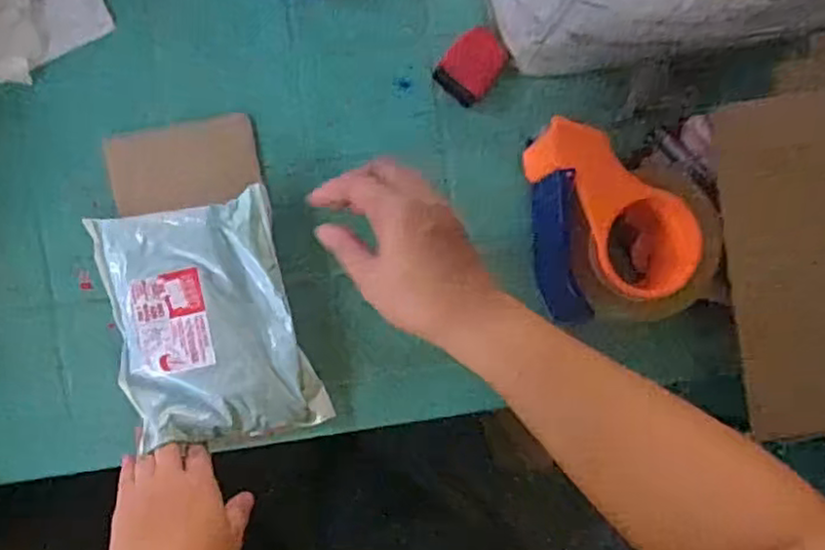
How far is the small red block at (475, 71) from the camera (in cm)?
53.8
